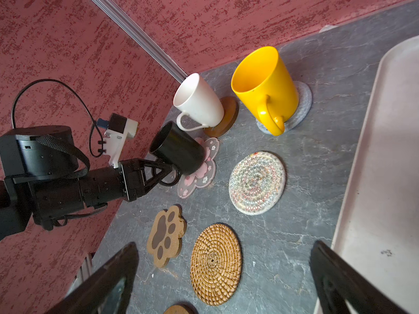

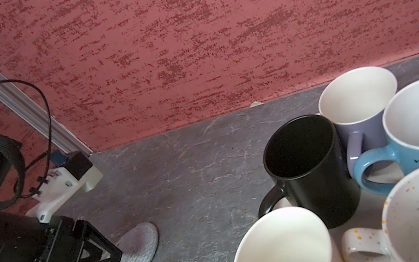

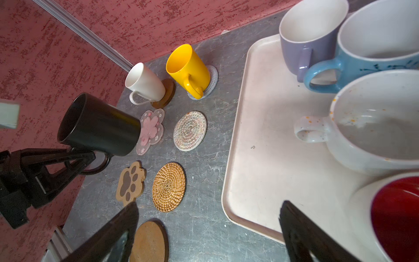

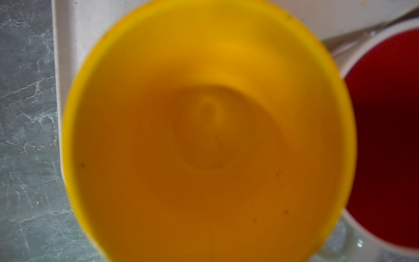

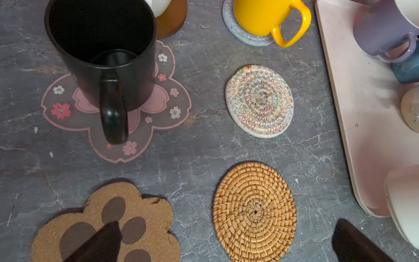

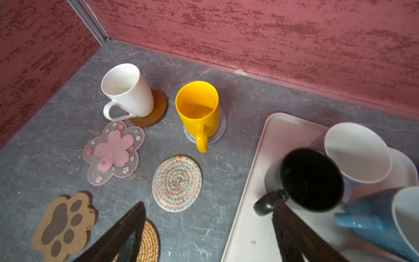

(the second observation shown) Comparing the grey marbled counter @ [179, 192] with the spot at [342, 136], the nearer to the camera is the spot at [342, 136].
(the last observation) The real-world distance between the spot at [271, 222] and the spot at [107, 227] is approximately 32 cm.
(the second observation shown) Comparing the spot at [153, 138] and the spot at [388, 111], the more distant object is the spot at [153, 138].
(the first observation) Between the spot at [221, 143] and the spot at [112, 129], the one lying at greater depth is the spot at [221, 143].
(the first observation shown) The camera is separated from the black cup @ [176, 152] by 37 cm.
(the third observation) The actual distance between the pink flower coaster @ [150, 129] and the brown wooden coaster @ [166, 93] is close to 13 cm.
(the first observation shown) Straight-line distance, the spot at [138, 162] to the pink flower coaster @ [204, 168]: 14 cm.
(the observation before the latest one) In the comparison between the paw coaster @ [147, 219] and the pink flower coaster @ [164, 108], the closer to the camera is the paw coaster.
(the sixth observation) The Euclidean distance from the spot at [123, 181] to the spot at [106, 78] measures 21 cm.
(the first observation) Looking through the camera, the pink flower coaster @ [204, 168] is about 41 cm away.
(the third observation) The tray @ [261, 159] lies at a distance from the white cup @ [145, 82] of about 36 cm.
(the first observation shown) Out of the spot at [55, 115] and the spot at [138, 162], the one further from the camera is the spot at [55, 115].
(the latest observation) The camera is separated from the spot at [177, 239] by 27 cm.
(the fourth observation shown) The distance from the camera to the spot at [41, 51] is 14 cm.
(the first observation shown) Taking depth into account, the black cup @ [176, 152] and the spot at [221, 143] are 10 cm apart.
